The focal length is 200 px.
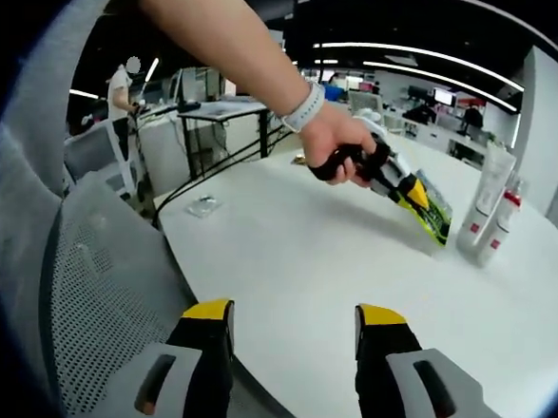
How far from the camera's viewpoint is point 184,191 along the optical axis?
15.60 inches

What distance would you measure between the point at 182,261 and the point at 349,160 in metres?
0.266

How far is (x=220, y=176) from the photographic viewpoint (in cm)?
44.9

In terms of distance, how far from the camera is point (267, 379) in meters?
0.128

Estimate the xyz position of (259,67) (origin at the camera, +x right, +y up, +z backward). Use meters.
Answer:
(-0.024, 0.152, -0.178)

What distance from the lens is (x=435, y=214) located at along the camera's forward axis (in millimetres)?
249

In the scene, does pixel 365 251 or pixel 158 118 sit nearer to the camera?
pixel 365 251

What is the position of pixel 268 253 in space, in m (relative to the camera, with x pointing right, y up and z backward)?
(-0.014, -0.058, -0.259)

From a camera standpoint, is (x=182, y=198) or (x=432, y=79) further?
(x=432, y=79)

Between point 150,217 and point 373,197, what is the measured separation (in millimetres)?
1730

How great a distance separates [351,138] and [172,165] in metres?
1.695

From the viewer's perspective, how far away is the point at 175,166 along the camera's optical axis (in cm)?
157.8

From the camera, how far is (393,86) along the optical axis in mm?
4208

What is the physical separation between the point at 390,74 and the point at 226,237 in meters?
6.261

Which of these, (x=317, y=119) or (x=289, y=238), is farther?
(x=289, y=238)

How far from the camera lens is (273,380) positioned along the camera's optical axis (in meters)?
0.127

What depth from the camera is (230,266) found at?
0.239 m
